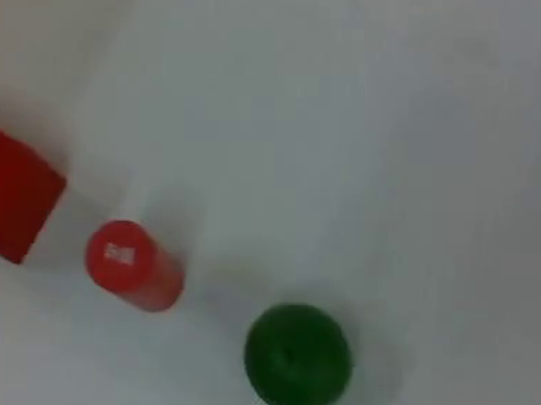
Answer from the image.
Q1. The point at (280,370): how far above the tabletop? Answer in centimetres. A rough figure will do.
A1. 4cm.

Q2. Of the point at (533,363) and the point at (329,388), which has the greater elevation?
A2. The point at (329,388).

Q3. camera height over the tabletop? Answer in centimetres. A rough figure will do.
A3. 37cm.

